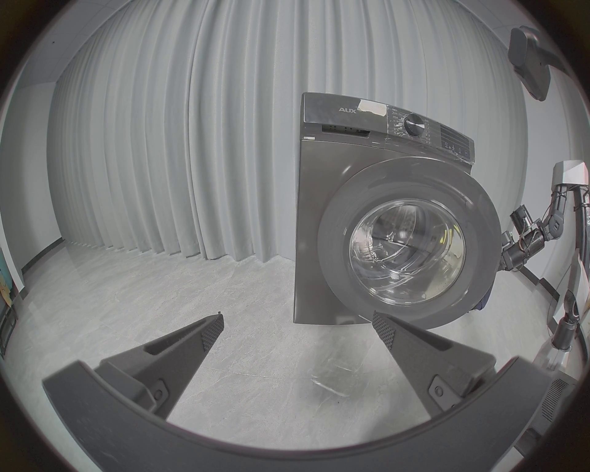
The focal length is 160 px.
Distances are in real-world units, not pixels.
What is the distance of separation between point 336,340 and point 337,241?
0.46 m

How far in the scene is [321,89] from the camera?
655 mm

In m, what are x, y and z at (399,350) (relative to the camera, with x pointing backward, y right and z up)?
(-0.064, 0.056, -0.061)

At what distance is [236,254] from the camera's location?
3.516 feet

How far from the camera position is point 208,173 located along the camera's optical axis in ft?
2.85

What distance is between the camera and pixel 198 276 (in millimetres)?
925

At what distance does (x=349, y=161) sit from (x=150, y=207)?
1353mm

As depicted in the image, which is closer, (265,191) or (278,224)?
(265,191)

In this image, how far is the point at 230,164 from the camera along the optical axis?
2.746 ft

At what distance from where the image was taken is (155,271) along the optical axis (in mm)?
914

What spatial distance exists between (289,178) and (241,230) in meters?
0.46

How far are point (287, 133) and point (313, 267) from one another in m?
0.71

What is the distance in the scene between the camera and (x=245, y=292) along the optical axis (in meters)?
0.84

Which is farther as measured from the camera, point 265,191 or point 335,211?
point 265,191

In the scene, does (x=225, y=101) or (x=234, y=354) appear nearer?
(x=234, y=354)

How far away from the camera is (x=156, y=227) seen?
1.02 meters

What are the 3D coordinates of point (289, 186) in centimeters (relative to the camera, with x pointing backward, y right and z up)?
(-89.5, -3.2, 28.4)

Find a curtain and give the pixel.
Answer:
(154, 154)
